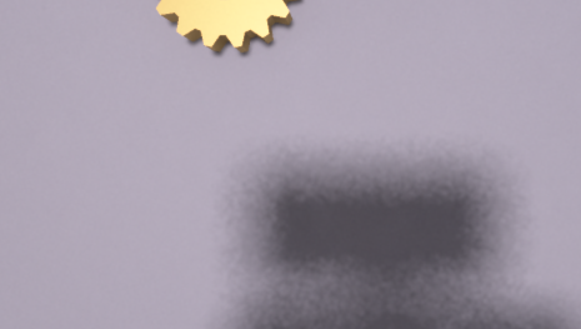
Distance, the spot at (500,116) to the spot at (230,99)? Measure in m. 0.083
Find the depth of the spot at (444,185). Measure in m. 0.169
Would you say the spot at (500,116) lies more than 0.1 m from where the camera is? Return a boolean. True
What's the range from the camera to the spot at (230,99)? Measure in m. 0.174
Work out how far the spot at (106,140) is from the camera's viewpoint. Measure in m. 0.178
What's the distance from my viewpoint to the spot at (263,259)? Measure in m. 0.176
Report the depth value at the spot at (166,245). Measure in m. 0.178
